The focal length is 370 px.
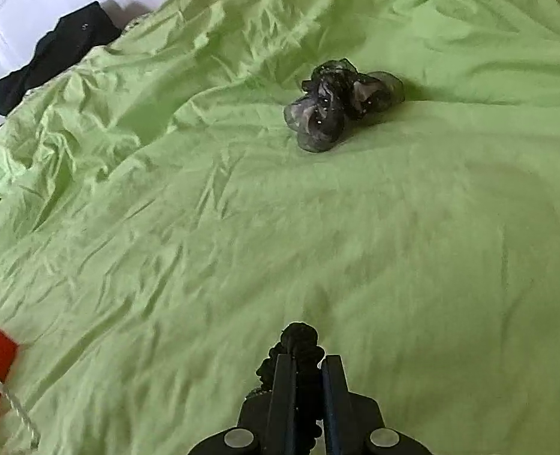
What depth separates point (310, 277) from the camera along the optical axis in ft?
0.712

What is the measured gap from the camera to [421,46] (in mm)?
314

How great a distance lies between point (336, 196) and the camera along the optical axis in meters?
0.263

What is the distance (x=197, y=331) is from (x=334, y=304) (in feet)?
0.289

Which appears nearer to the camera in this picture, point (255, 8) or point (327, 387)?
point (327, 387)

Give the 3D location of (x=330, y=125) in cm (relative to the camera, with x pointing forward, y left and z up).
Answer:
(30.4, -4.2, 8.7)

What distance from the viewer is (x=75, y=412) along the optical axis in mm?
202

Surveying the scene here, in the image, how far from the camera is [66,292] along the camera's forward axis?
0.321m

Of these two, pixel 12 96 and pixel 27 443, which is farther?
pixel 12 96

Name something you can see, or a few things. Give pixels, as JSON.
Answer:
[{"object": "black beaded bracelet", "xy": [301, 339]}]

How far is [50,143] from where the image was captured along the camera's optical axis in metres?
0.519

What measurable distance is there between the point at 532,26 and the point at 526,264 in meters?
0.256

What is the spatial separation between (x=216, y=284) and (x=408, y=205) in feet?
0.447

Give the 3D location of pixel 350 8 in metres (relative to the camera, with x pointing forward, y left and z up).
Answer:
(0.370, -0.077, 0.258)

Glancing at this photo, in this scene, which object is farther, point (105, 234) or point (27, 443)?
point (105, 234)

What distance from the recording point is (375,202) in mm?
242

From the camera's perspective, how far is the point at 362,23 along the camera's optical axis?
1.226 feet

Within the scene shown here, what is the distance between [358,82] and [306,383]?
0.261m
